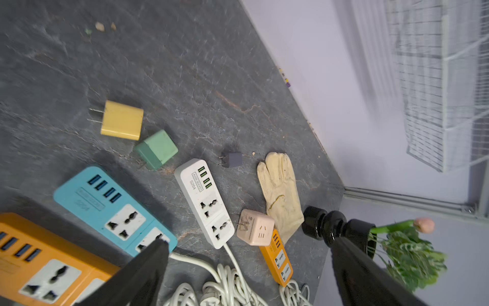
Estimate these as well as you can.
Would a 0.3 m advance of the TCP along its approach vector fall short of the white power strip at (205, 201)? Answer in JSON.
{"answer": false}
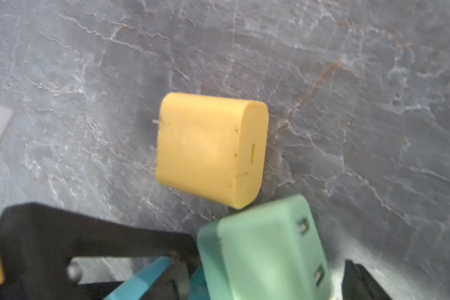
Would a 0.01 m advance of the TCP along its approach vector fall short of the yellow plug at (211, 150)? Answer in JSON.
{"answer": true}
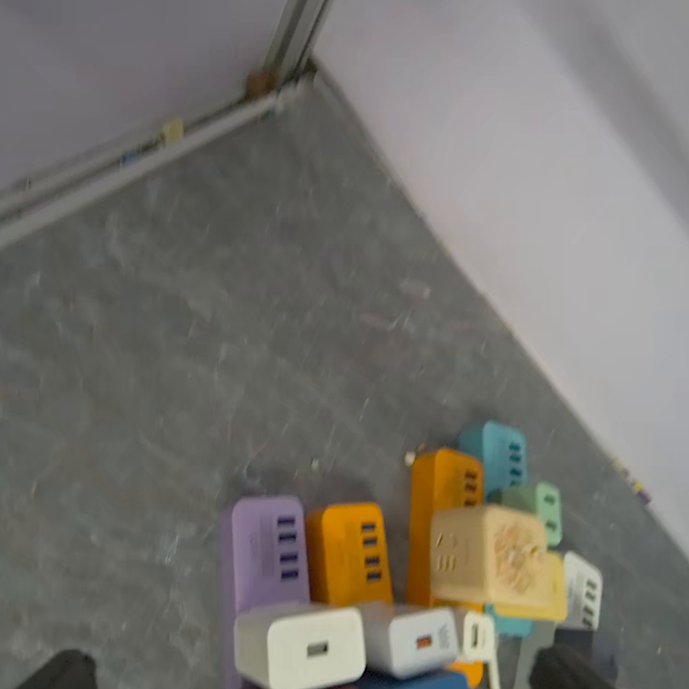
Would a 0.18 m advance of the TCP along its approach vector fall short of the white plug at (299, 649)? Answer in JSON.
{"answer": false}
